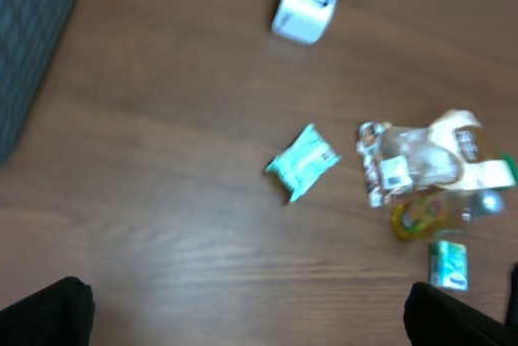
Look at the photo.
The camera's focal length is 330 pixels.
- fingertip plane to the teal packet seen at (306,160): 403 mm
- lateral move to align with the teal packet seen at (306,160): 95 mm to the right
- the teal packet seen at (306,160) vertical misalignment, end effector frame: 123 mm down
